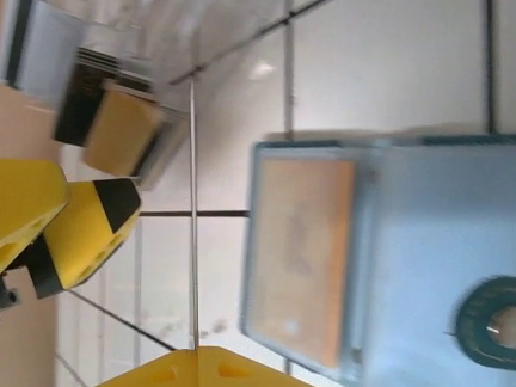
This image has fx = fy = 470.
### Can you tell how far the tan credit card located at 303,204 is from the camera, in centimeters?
20.9 cm, roughly.

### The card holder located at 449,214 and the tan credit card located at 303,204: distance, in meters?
Around 0.066 m.

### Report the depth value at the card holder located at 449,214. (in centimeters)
That's 15.3 cm.

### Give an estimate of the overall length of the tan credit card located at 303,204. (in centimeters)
I'd put the tan credit card located at 303,204 at 8.6 cm.

